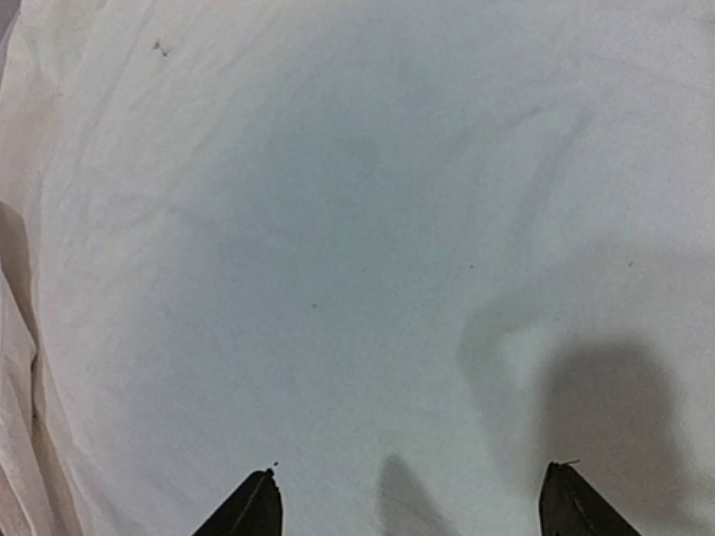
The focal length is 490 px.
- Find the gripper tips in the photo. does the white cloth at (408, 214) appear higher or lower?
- Higher.
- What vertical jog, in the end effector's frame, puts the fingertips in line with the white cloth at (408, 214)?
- Up: 2.6 cm.
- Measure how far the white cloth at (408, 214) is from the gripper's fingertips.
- 9.6 cm.
